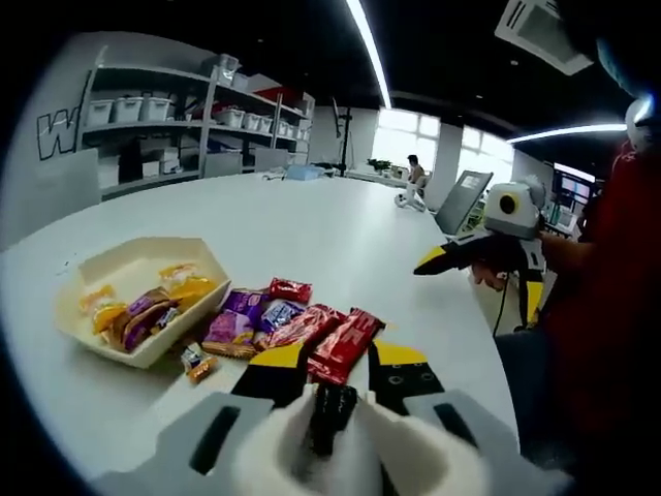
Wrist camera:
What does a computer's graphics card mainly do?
It processes and renders images so they can be shown on a display.
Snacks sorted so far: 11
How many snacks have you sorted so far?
11 snacks
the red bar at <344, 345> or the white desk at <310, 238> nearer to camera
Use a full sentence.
In the depth comparison of the red bar at <344, 345> and the white desk at <310, 238>, the closer one is the red bar.
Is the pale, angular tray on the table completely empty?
No, it isn't.
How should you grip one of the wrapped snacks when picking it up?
Close the jaws gently around it so the contents don't get crushed or the wrapper torn.
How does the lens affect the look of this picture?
The wide-angle lens bends straight lines and leaves dark, rounded corners around the view.
